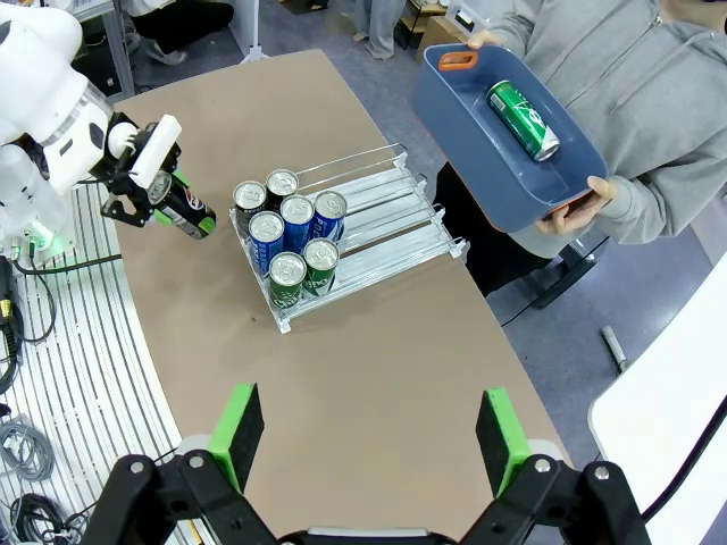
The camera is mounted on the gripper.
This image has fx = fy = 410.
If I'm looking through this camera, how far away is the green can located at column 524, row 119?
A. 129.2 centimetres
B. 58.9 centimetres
B

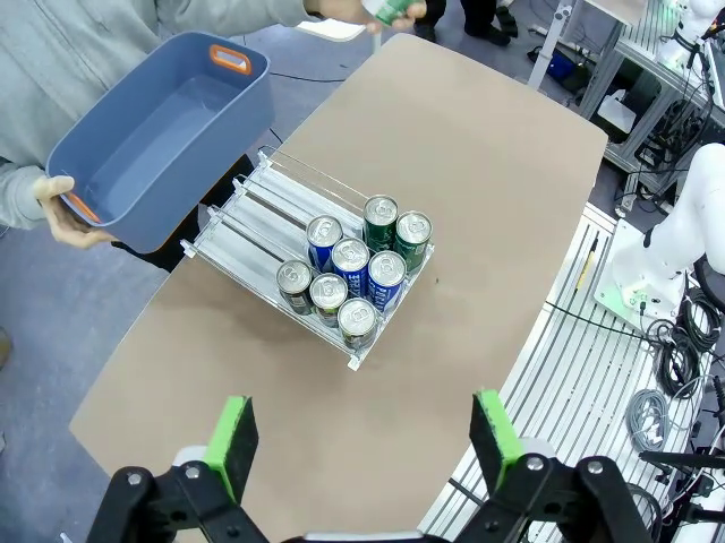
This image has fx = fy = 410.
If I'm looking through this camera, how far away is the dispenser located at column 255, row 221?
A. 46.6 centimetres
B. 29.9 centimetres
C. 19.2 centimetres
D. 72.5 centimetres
D

